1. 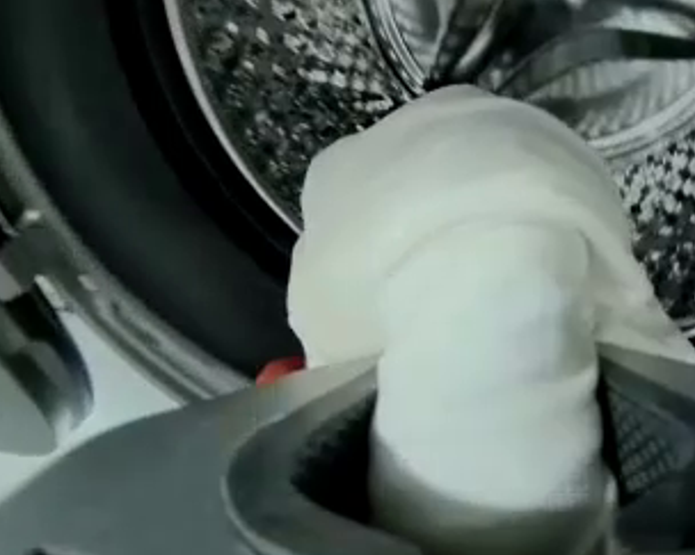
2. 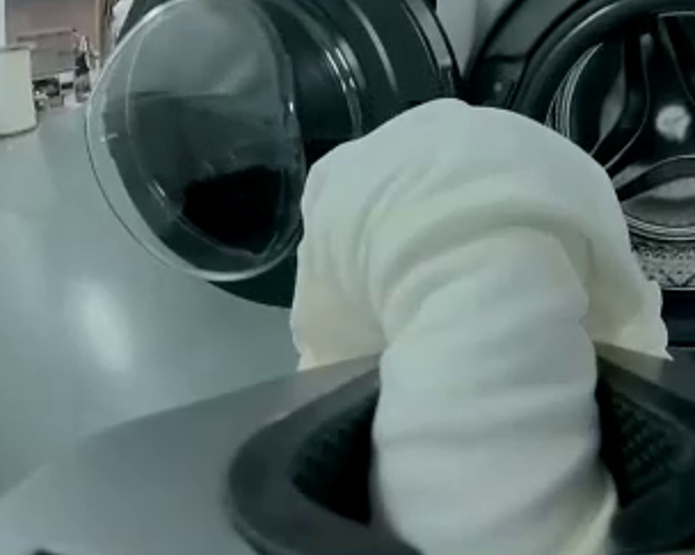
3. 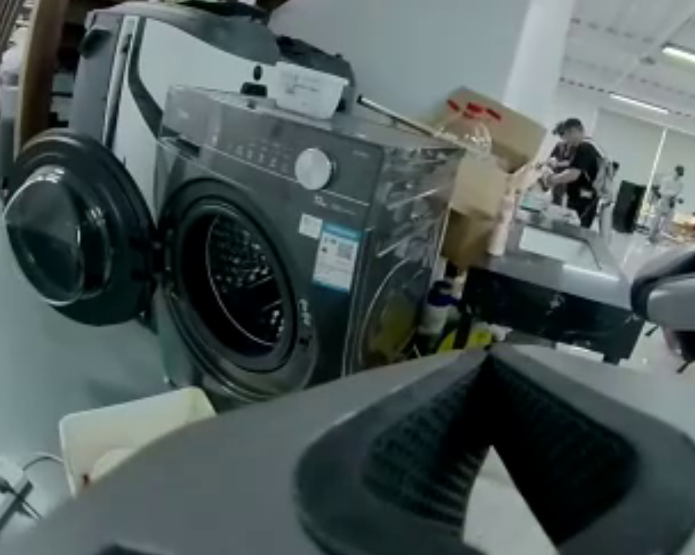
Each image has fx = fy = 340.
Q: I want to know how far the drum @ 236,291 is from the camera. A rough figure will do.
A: 1078 millimeters.
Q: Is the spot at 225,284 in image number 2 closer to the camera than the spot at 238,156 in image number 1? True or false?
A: False.
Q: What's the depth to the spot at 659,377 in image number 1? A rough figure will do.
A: 63 millimeters.
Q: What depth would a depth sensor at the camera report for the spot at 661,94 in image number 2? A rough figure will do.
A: 415 millimeters.
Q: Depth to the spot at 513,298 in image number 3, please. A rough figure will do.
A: 865 millimeters.
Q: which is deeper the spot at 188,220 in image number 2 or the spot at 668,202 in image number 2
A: The spot at 668,202 in image number 2.
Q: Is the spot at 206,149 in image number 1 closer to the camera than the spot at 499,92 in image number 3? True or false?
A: True.
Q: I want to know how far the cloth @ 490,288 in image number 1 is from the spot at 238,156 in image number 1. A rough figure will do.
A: 153 millimeters.
